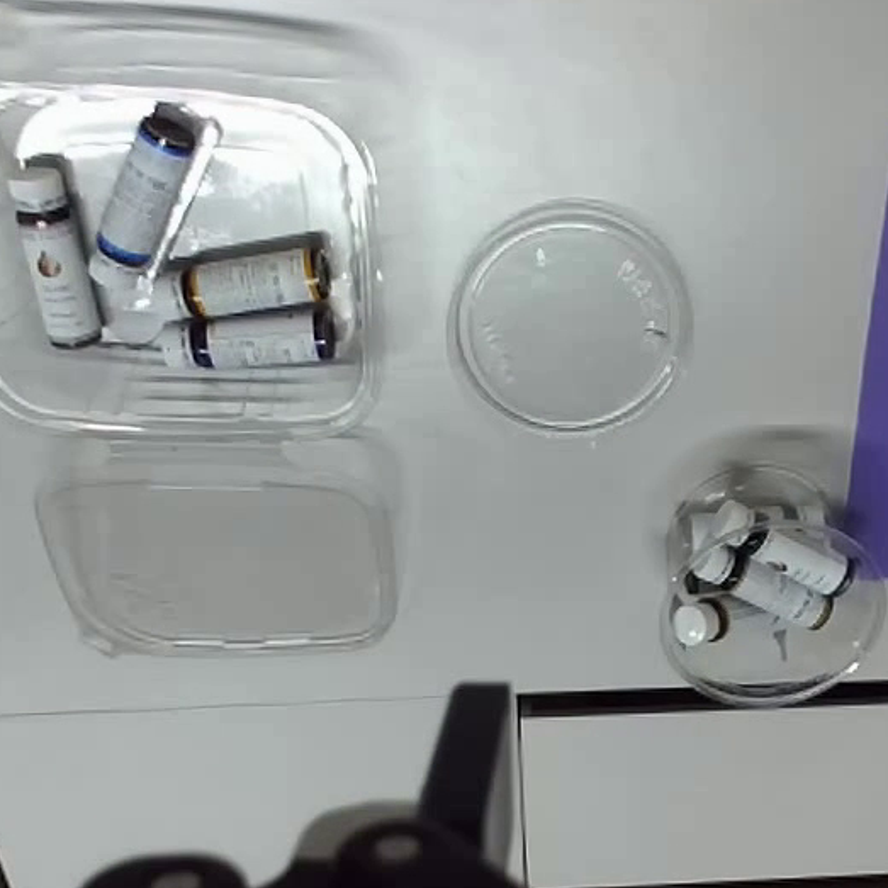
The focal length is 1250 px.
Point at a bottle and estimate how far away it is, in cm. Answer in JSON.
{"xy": [50, 236], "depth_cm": 55.0}
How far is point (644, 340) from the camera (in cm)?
62.6
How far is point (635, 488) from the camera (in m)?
0.674
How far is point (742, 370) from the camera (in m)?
0.640
